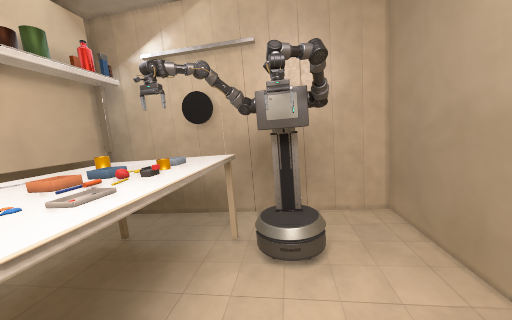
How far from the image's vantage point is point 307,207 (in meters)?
1.724

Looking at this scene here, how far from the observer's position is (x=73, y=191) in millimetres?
789

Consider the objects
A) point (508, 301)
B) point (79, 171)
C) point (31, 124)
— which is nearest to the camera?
point (508, 301)

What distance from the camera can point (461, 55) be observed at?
1.176 metres

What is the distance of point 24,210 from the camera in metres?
0.585

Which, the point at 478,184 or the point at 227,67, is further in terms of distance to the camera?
the point at 227,67

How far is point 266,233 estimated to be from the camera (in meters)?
1.443

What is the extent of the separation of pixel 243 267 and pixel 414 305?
0.963 meters

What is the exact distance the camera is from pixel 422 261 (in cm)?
131.9

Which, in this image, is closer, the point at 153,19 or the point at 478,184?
the point at 478,184

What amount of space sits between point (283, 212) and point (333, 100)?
127.1cm

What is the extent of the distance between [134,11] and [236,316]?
3045mm

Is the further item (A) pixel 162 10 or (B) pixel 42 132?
(A) pixel 162 10

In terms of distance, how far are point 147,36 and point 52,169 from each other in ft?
5.552

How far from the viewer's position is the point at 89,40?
94.13 inches

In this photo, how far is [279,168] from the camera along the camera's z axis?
163.9 cm

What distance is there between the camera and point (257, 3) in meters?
2.080

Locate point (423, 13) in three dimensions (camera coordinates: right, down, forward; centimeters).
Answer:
(121.0, -105.8, 146.7)

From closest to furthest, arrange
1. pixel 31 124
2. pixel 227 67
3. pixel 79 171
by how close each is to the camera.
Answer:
pixel 79 171
pixel 31 124
pixel 227 67

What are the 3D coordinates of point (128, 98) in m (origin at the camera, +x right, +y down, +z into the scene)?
(-1.536, -0.741, 2.448)

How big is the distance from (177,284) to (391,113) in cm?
233.5

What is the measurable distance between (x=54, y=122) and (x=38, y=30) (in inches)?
27.39

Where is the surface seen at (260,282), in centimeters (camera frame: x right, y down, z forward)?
(2.8, 75.7, 125.6)
